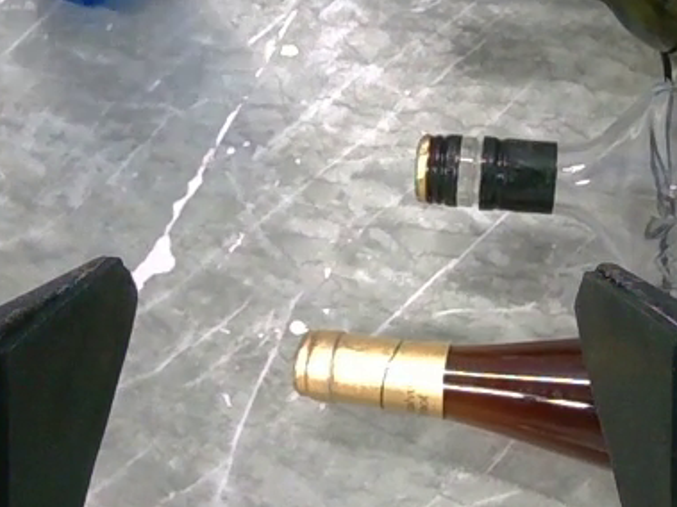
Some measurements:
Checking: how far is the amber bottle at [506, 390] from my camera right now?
29.3 centimetres.
